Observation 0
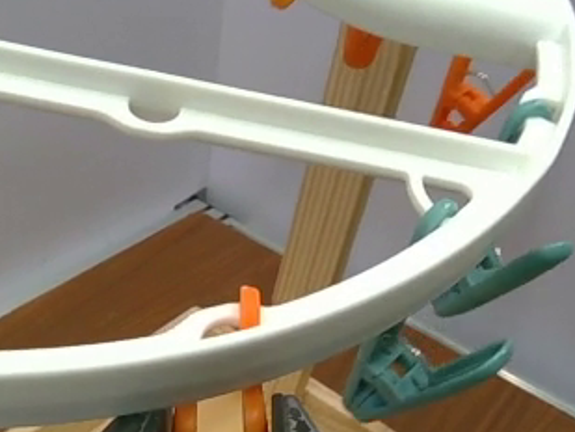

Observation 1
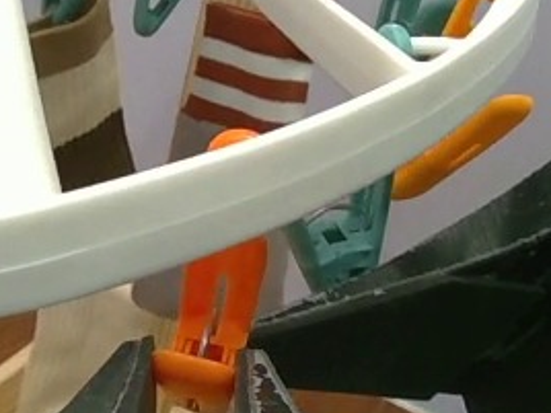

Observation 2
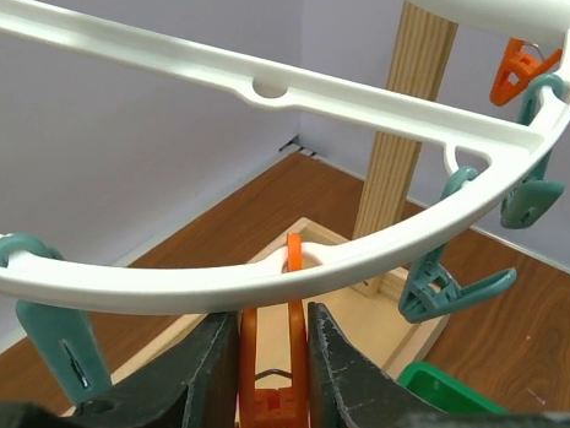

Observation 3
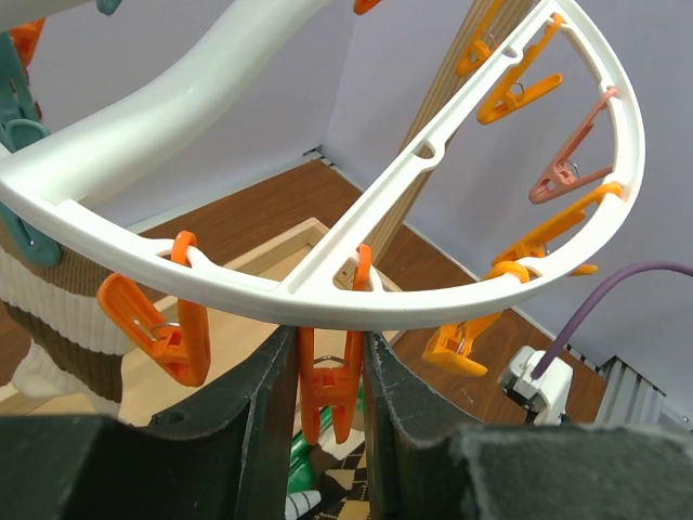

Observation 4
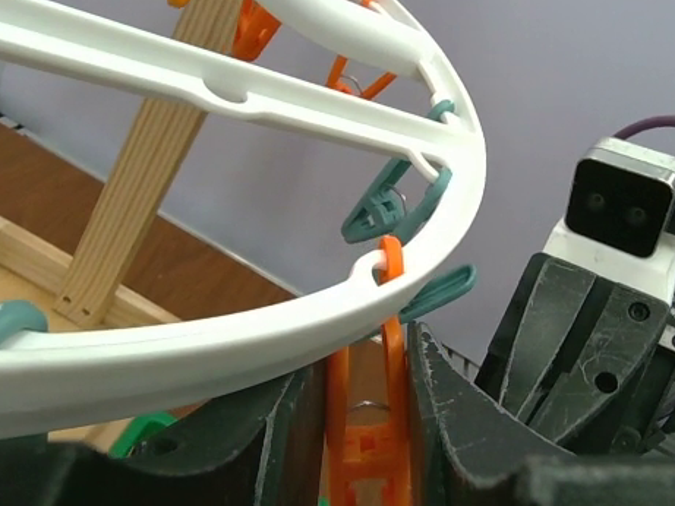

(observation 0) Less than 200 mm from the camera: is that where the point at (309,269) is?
no
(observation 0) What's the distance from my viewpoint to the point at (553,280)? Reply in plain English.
It's roughly 742 mm from the lens.
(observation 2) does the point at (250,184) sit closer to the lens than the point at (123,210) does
no
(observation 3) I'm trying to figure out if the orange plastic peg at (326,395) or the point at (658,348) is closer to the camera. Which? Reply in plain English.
That would be the orange plastic peg at (326,395).
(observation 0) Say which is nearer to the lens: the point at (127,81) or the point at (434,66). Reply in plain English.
Closer: the point at (127,81)
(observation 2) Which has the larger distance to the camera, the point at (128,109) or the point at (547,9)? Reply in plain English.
I'd go with the point at (128,109).
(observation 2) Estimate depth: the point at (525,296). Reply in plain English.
Approximately 640 mm.
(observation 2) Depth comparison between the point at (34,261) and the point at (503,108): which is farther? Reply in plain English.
the point at (503,108)
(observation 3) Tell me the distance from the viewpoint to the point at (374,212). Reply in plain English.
144 mm, roughly.
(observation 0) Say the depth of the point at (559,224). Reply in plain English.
The depth is 718 mm.
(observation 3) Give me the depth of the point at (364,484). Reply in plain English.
467 mm from the camera.
